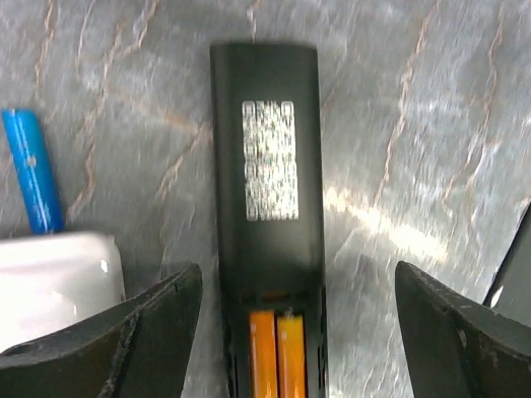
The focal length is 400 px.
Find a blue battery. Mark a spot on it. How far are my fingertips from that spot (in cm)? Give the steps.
Where the fingertips would meet: pixel (296, 276), depth ≈ 14.9 cm
Blue battery: pixel (28, 156), depth ≈ 13.3 cm
Ahead = object depth − fingertip depth = 13.3 − 14.9 = -1.6 cm
Right of the fingertips ≈ -9.0 cm
Down from the fingertips ≈ -4.2 cm
Distance = √(ahead² + right² + down²) = √((-1.6)² + (-9.0)² + (-4.2)²) = 10.1 cm
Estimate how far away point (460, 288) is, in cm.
17.2
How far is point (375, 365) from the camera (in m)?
0.17
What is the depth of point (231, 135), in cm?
14.0
